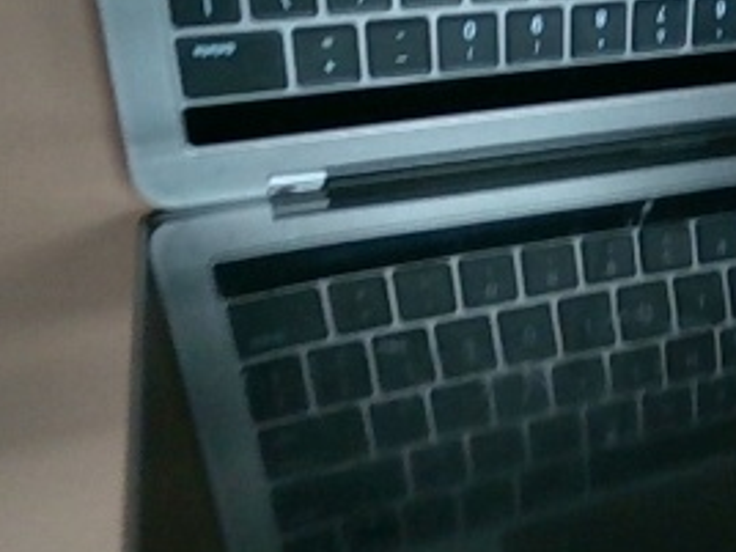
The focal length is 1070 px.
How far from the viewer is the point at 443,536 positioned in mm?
132

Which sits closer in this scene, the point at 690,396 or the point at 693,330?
the point at 690,396

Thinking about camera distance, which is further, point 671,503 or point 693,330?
point 693,330

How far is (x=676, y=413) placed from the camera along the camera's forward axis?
15.3 cm

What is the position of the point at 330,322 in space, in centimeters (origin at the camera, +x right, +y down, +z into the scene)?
(-0.6, 0.9, 20.7)

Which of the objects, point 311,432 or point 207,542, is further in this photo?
point 311,432

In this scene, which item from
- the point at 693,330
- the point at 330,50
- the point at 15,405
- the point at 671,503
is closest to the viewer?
the point at 671,503

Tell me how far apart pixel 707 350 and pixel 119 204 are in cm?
17.1

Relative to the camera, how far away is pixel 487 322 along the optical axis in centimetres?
19.7

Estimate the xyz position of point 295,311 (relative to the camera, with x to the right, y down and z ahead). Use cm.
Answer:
(-1.3, 0.7, 21.4)

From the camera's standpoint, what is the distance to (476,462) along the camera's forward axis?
14.8cm

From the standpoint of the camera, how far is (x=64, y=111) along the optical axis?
0.910 ft

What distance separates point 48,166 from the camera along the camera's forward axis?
283 millimetres

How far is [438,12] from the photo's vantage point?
0.28 meters

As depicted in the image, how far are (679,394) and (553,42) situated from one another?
153 mm

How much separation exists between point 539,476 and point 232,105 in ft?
0.54

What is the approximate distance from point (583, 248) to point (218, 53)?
10.6 cm

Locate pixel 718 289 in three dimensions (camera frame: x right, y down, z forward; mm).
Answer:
(67, 3, 197)

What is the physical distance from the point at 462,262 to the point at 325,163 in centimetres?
7.4

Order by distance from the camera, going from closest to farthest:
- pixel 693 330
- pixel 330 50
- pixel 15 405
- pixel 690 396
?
pixel 690 396, pixel 693 330, pixel 330 50, pixel 15 405

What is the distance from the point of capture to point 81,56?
27.2 cm

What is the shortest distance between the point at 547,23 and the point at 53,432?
0.18m

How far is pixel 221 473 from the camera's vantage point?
15.5 centimetres
